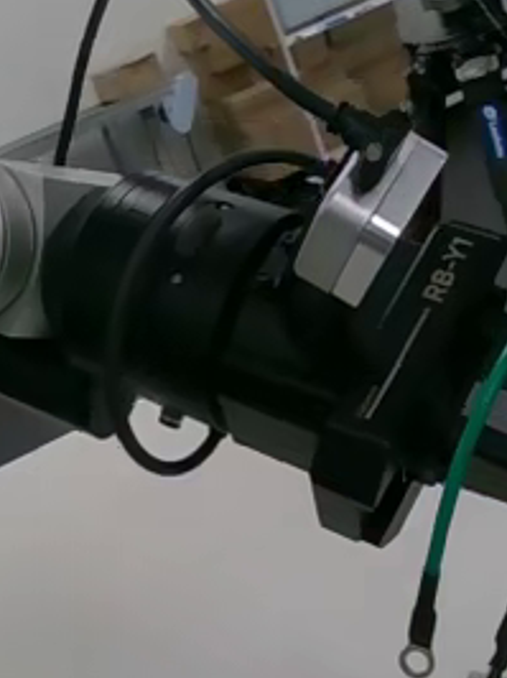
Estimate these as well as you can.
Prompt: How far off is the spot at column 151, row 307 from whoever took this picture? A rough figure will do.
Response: 14 in.

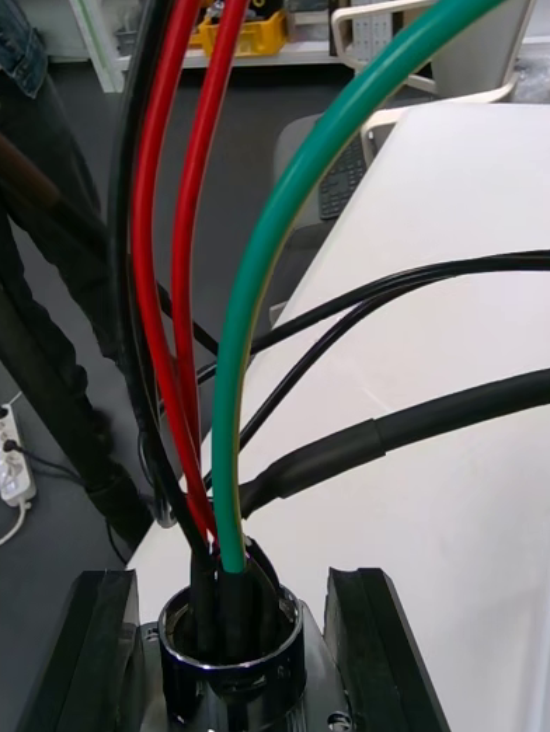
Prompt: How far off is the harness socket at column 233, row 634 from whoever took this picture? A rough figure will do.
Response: 3 in.

